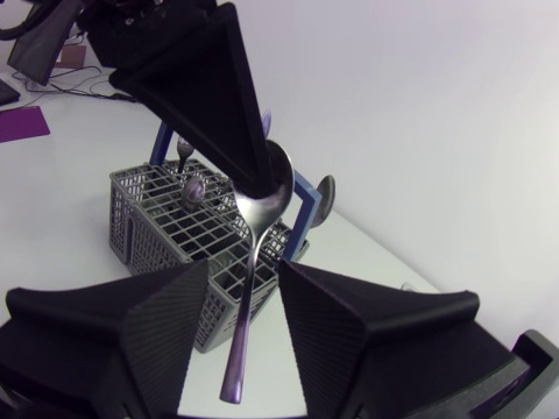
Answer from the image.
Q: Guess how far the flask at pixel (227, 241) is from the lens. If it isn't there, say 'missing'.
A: missing
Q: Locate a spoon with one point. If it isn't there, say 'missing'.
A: (257, 215)
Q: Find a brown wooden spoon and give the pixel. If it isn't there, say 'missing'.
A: missing
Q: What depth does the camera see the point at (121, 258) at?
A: About 30.4 cm
